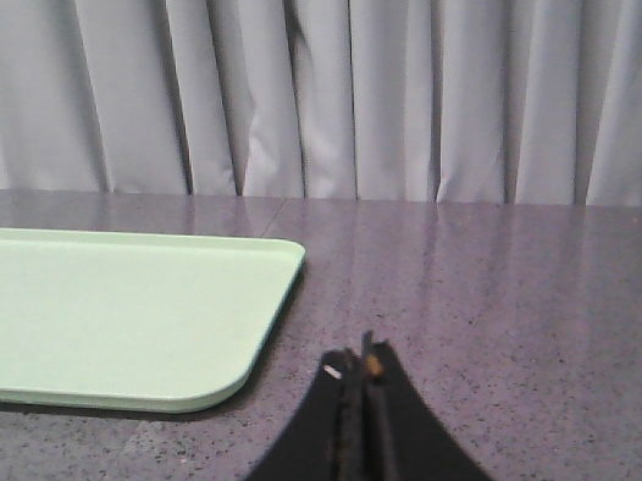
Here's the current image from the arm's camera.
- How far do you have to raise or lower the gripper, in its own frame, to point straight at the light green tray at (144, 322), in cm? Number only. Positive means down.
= 13
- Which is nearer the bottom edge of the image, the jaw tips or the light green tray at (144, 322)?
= the jaw tips
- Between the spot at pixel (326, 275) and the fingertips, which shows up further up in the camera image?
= the spot at pixel (326, 275)
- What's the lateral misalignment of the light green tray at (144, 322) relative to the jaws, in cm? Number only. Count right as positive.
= -14
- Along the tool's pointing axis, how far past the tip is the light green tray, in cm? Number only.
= 26
